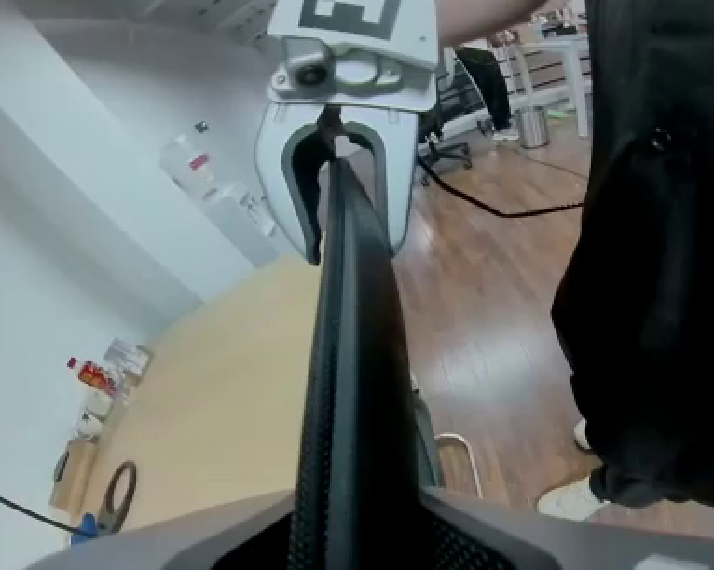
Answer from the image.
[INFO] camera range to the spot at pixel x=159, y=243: 113.1 cm
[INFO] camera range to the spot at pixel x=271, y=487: 28.1 cm
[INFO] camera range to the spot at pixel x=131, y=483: 39.9 cm
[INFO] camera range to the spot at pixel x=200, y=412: 45.5 cm
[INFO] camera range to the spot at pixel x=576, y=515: 52.1 cm
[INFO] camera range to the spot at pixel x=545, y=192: 158.9 cm
